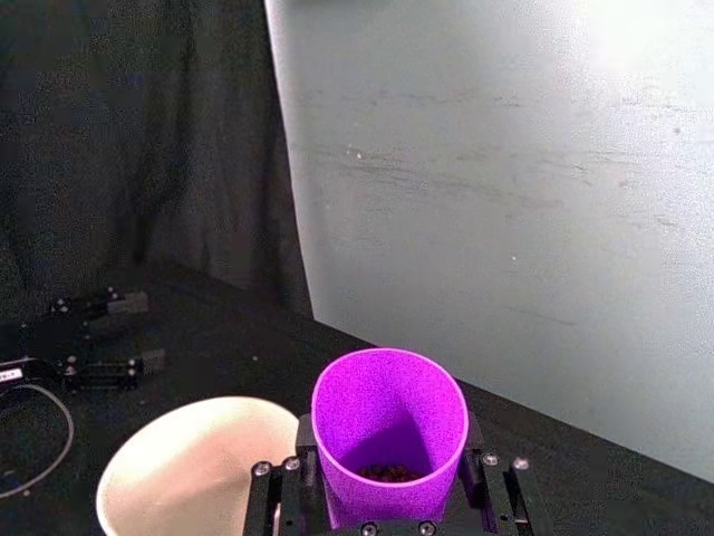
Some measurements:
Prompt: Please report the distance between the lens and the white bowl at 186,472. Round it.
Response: Looks like 0.34 m.

